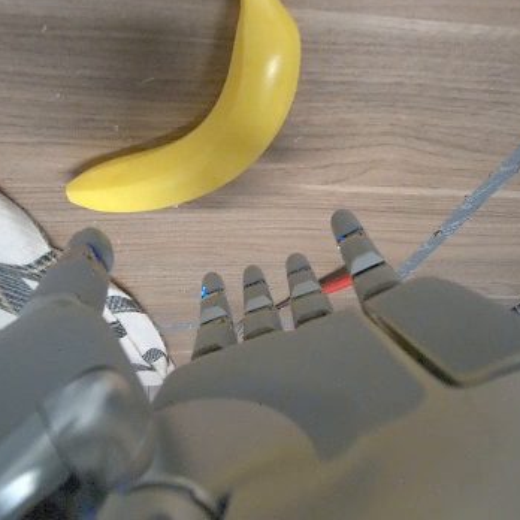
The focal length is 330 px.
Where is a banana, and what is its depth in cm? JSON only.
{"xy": [154, 178], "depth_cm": 20.4}
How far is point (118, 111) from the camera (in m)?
0.19
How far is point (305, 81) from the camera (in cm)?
18.4
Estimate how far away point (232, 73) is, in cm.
16.7
